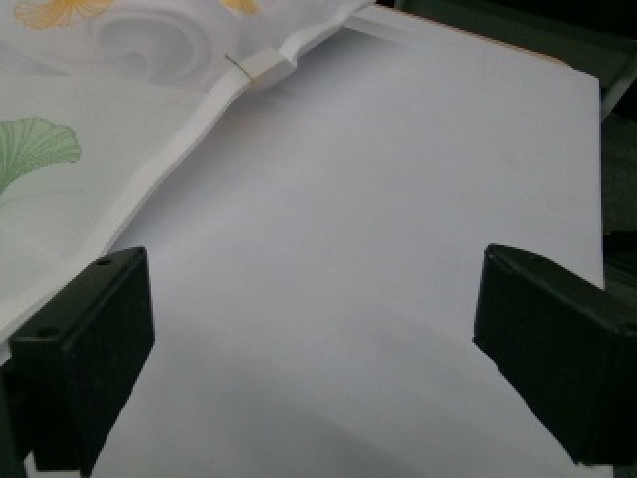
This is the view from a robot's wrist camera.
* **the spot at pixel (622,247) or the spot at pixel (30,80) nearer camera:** The spot at pixel (30,80)
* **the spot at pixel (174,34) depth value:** 20.4 centimetres
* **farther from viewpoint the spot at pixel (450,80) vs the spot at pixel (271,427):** The spot at pixel (450,80)
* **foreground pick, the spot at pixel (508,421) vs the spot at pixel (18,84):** The spot at pixel (508,421)
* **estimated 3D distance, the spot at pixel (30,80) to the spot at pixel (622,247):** 151.5 centimetres
